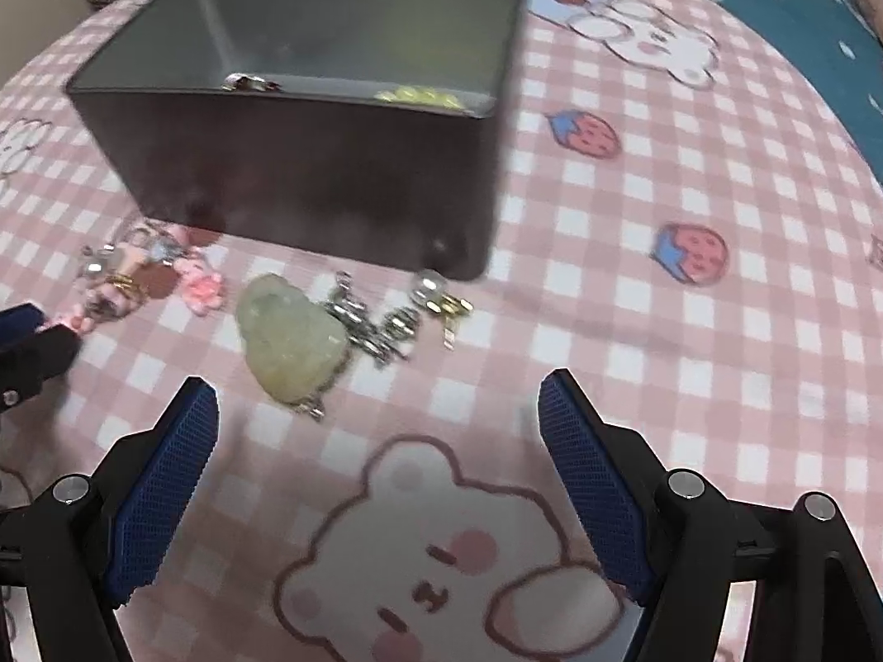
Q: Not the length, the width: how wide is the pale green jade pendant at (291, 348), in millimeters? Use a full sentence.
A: A grasp on the pale green jade pendant at (291, 348) requires a jaw opening of about 29 millimeters.
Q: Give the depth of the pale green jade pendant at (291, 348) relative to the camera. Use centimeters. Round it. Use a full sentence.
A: The distance between the lens and the pale green jade pendant at (291, 348) is 14 centimeters.
